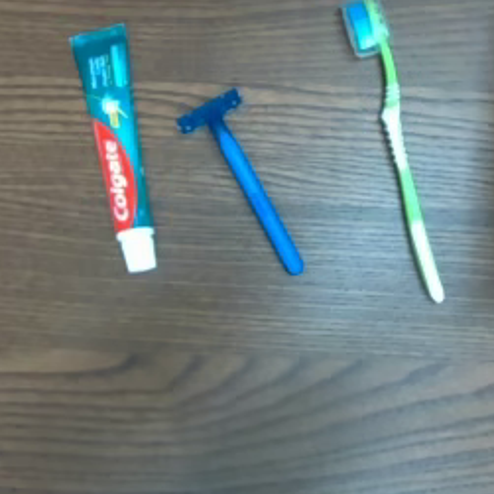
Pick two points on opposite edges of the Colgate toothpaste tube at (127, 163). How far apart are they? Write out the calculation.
Actual size ≈ 14.6 cm
Edge pixels: (96, 30), (152, 267)
Size in pixels = sqrt((152 - 96)^2 + (267 - 30)^2) = 244 px
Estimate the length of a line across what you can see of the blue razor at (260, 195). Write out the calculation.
Actual size ≈ 10.8 cm
Edge pixels: (206, 105), (302, 265)
Size in pixels = sqrt((302 - 206)^2 + (265 - 105)^2) = 187 px
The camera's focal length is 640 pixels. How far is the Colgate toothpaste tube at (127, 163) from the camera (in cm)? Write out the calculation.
Distance from the camera = focal length * actual size / size in pixels = 640 * 14.6 / 244 = 38.3 cm
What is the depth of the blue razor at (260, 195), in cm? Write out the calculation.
Distance from the camera = focal length * actual size / size in pixels = 640 * 10.8 / 187 = 37.0 cm
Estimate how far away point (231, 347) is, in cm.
37.4
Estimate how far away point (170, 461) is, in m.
0.369
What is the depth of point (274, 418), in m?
0.372
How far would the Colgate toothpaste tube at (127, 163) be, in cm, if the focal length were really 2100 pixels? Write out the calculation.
Distance from the camera = focal length * actual size / size in pixels = 2100 * 14.6 / 244 = 125.7 cm
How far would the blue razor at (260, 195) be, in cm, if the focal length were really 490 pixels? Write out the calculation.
Distance from the camera = focal length * actual size / size in pixels = 490 * 10.8 / 187 = 28.3 cm
